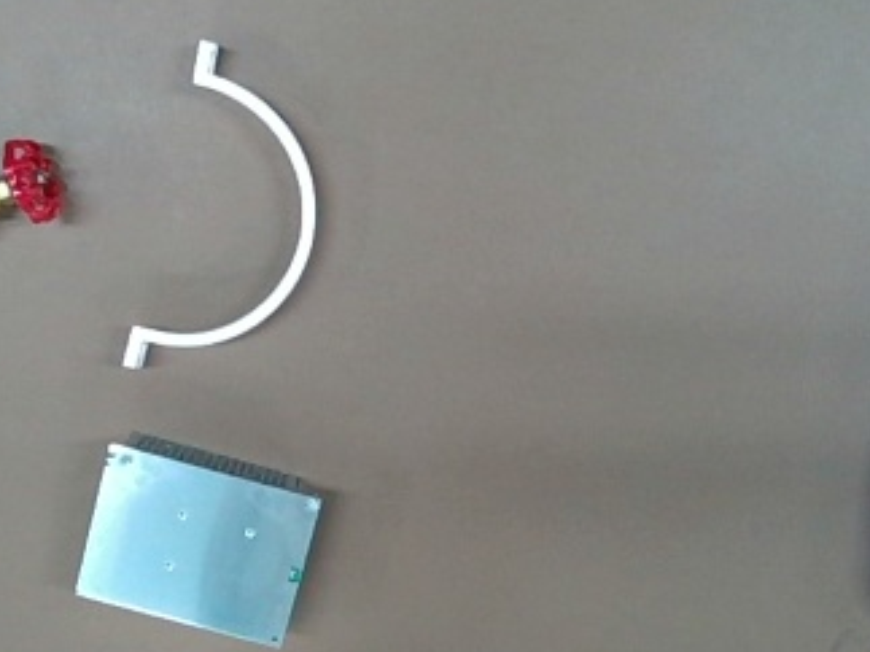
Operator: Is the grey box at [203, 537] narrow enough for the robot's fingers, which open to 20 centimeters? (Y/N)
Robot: Y
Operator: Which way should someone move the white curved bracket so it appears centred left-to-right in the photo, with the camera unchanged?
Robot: right
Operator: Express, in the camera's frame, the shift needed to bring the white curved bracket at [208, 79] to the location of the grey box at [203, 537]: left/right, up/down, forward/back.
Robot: left: 0.5 centimeters, down: 27.0 centimeters, forward: 1.8 centimeters
